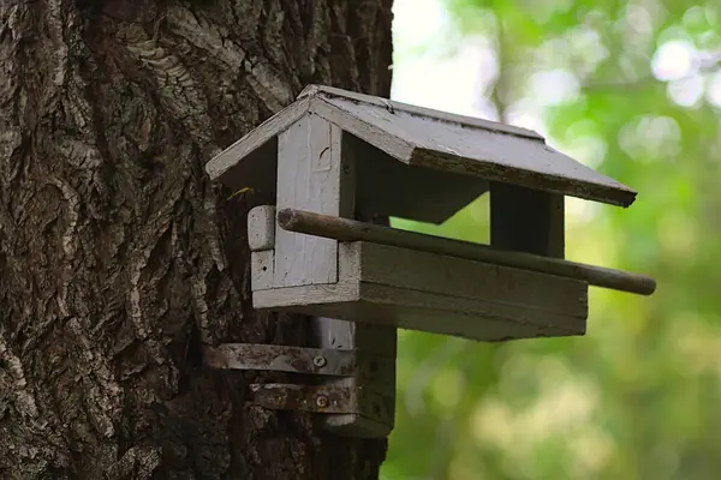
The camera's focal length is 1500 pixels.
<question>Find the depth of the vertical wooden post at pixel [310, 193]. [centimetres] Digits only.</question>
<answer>112.4</answer>
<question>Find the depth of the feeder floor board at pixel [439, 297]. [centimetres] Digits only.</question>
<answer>113.8</answer>
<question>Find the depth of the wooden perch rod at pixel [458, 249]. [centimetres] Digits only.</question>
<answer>115.1</answer>
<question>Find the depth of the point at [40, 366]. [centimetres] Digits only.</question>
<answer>117.9</answer>
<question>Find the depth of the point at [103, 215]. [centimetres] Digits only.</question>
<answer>120.0</answer>
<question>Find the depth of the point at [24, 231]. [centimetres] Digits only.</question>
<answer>120.0</answer>
